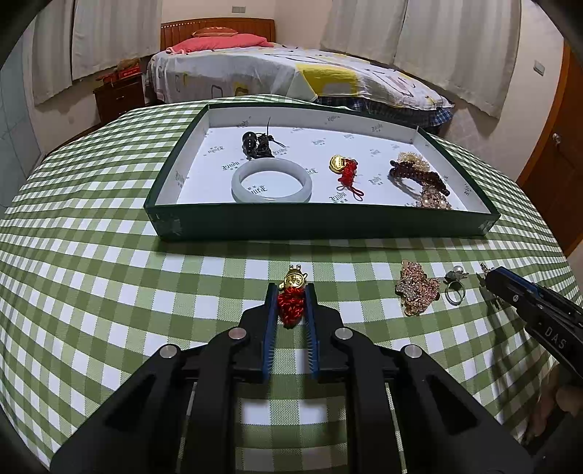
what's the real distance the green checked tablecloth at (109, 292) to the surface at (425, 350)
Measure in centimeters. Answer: 20.6 centimetres.
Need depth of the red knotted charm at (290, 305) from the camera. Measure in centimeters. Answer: 11.5 centimetres.
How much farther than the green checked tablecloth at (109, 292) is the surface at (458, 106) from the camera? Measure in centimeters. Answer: 94.0 centimetres.
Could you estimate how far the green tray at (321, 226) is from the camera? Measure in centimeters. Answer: 14.5 centimetres.
